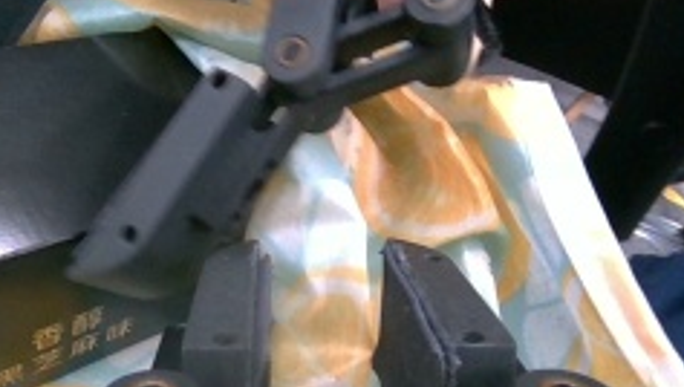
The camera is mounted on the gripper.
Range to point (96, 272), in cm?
8.1 centimetres.
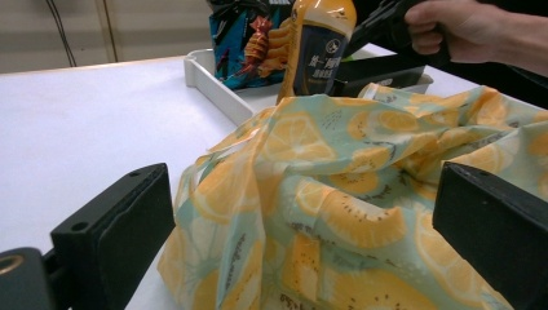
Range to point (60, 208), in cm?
19.5 centimetres.
